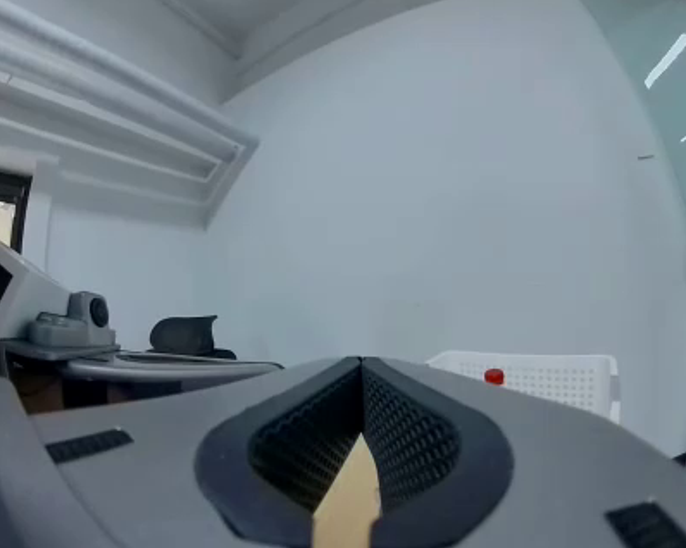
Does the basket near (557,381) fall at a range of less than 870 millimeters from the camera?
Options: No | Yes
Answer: Yes
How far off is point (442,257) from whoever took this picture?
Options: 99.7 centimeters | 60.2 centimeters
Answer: 99.7 centimeters
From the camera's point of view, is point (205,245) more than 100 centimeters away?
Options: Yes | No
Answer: Yes
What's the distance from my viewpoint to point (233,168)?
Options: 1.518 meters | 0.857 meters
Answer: 1.518 meters
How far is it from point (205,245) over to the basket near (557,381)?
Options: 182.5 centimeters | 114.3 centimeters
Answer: 182.5 centimeters
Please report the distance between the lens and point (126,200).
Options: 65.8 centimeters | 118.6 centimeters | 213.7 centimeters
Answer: 118.6 centimeters
